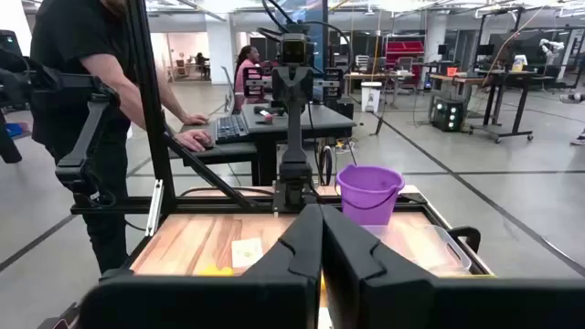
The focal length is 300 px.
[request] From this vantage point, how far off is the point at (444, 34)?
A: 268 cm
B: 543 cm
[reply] B
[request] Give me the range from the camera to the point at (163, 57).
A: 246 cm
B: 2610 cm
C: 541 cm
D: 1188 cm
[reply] C
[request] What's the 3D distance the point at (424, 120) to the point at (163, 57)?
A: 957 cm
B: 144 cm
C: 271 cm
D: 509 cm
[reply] D
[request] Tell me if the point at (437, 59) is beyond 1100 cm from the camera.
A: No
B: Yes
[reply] A
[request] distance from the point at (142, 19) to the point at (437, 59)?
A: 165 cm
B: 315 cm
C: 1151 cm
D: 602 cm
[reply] D
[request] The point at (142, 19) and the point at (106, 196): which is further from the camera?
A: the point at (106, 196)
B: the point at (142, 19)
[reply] A
